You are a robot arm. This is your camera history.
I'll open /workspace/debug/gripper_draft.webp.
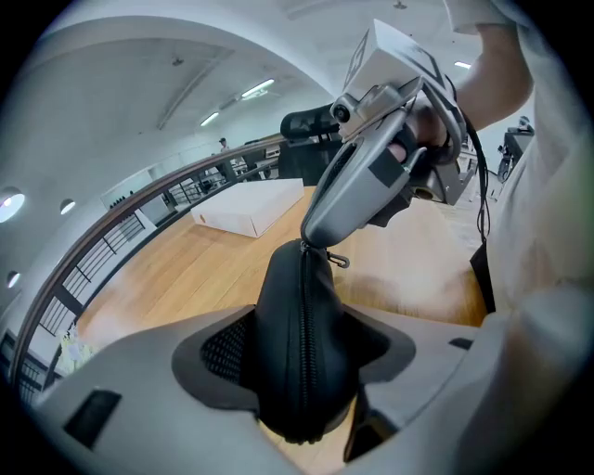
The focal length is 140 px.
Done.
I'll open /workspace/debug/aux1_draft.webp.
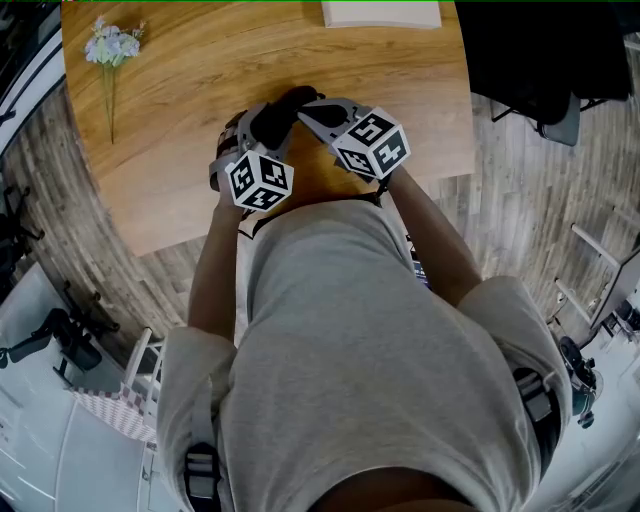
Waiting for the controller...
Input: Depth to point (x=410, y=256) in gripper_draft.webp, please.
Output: approximately 18.8 cm
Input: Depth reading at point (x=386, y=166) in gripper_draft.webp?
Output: approximately 6.6 cm
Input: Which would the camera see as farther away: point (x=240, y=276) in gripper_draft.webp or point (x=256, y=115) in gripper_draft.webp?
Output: point (x=256, y=115) in gripper_draft.webp
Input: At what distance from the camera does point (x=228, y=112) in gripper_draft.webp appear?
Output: approximately 380.3 cm
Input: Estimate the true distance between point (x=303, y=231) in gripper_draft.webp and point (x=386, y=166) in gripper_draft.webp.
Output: approximately 6.6 cm
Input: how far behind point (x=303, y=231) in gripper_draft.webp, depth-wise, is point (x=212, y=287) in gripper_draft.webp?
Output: approximately 11.8 cm
